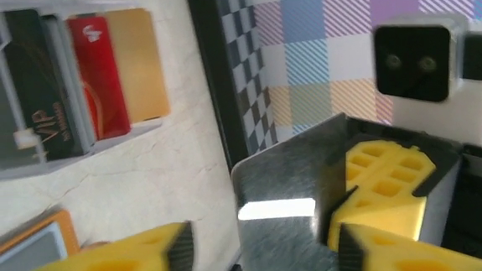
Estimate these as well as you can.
Prompt: Where along the depth axis is the grey card seen at [69, 85], counting from the camera? (Unit: inches) Round it. Reply in plain English.
Response: The grey card seen at [69, 85] sits about 8 inches away.

Prompt: Left of the end effector or right of it, where's the grey card seen at [69, 85]? Reply in plain English.
Response: Left, that's it.

